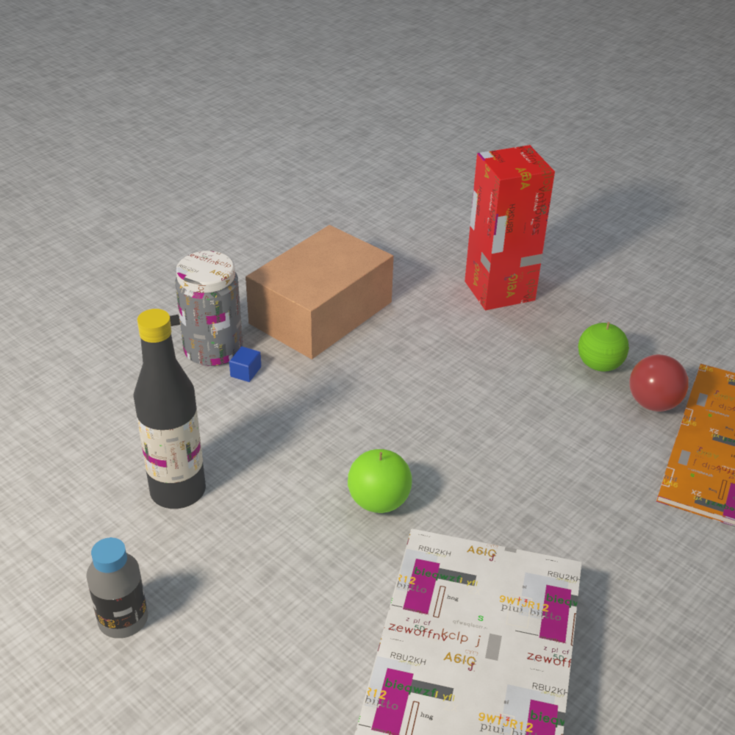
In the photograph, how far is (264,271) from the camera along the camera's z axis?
1308 mm

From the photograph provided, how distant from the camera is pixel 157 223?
1525 millimetres

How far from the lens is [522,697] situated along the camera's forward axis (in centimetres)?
90.2

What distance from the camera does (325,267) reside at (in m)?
1.317

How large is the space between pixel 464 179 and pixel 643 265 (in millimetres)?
328

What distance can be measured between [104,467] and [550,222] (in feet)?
2.489

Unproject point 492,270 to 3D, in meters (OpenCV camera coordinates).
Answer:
(0.159, -0.124, 1.339)

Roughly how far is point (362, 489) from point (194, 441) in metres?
0.178

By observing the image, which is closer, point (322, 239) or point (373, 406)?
point (373, 406)

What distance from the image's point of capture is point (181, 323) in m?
1.255

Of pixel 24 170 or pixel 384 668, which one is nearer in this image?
pixel 384 668

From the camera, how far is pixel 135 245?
58.35 inches

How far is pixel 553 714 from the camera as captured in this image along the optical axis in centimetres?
89.1

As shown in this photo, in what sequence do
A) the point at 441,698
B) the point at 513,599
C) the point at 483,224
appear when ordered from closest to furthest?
the point at 441,698 < the point at 513,599 < the point at 483,224

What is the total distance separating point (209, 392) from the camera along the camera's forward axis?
124.8cm

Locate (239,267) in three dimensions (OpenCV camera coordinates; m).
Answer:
(-0.176, -0.137, 1.444)

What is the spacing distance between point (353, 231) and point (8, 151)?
59.6cm
